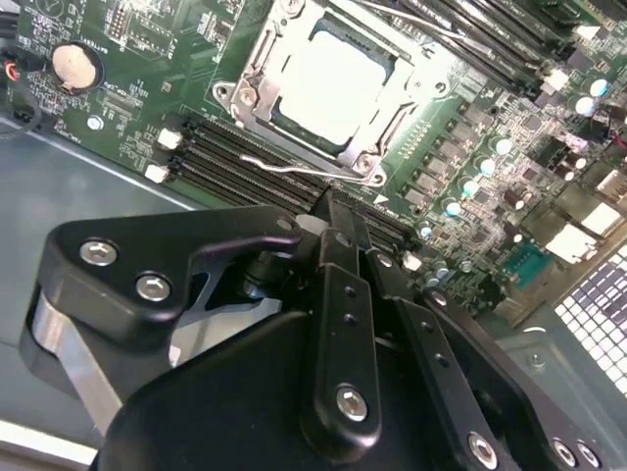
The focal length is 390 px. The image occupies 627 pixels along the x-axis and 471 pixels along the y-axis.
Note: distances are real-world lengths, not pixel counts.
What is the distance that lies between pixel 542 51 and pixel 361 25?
0.087m

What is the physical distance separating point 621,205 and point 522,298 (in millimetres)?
74

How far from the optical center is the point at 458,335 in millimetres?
109

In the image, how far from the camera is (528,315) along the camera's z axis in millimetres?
230

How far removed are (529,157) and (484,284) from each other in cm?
8.5

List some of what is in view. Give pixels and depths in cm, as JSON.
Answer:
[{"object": "cpu", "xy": [330, 84], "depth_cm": 18.8}]

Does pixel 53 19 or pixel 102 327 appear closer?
pixel 102 327

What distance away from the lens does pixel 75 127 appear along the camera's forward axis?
0.676 feet

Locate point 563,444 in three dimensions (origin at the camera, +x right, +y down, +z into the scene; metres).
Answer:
(0.054, 0.045, 0.082)

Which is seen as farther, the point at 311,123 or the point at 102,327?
the point at 311,123

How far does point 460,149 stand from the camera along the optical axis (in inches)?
8.29

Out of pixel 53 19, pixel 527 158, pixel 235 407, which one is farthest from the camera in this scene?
pixel 527 158

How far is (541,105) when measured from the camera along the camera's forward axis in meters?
0.184

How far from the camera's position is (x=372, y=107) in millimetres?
195

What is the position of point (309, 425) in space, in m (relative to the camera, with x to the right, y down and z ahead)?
(0.000, 0.031, 0.062)

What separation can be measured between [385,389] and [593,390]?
157 millimetres

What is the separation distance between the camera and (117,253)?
0.075 metres

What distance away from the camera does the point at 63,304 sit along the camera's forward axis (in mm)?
69
